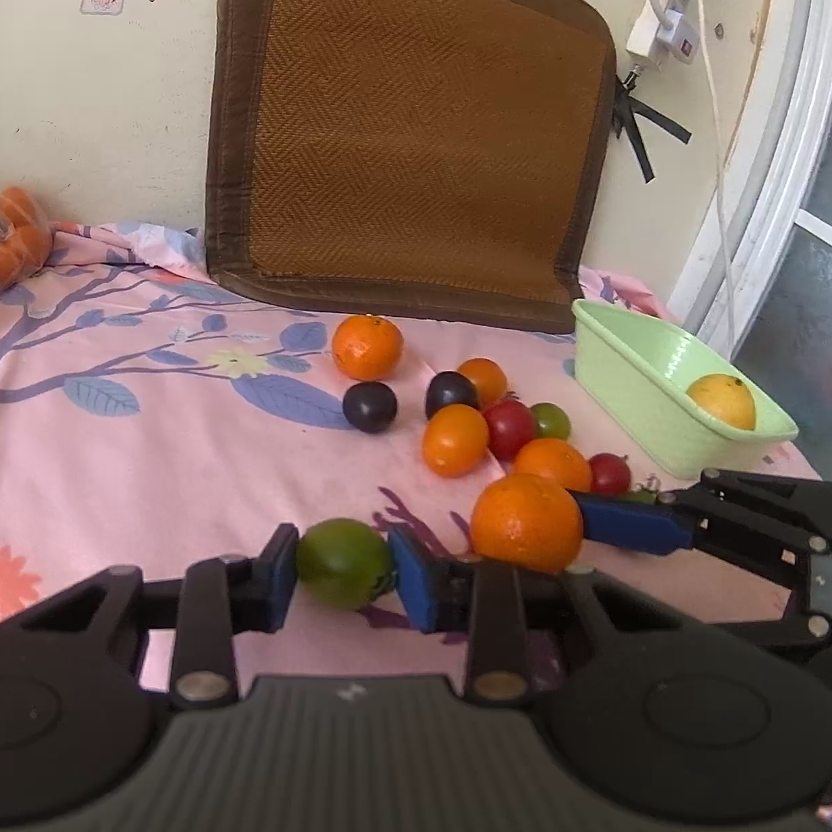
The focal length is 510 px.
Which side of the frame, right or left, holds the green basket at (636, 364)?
right
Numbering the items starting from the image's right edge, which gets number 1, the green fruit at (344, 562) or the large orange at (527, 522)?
the large orange
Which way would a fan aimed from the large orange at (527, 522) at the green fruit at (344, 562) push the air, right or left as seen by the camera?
left
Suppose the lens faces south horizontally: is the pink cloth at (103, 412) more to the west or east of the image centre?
east
